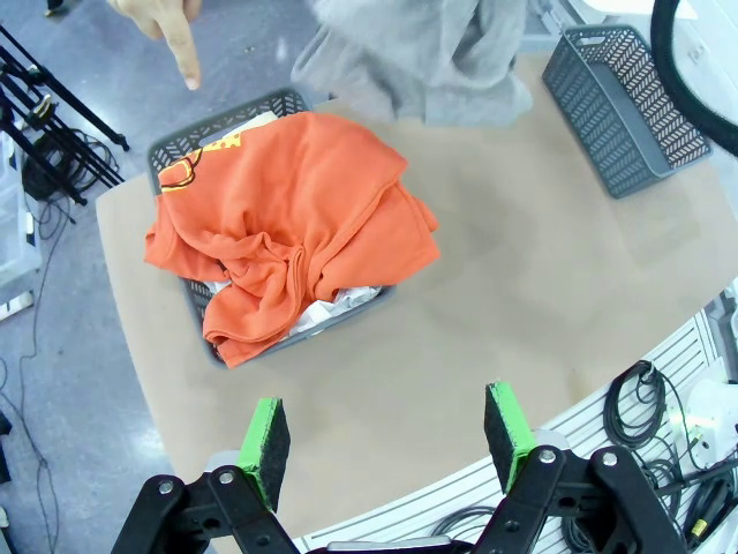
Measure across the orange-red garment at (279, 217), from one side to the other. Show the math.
Physical size ≈ 19.6 cm
Opposite edges: (237, 135), (321, 299)
Apparent size = √((321 − 237)² + (299 − 135)²) = 184 px
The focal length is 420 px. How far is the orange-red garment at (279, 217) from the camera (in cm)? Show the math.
Depth = focal length × physical size ÷ apparent size = 420 × 19.6 ÷ 184 = 44.7 cm
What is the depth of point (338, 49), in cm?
29.0
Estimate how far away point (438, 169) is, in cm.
62.2
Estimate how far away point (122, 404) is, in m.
1.31
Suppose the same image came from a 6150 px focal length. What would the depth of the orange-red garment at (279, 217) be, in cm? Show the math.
Depth = focal length × physical size ÷ apparent size = 6150 × 19.6 ÷ 184 = 655.1 cm
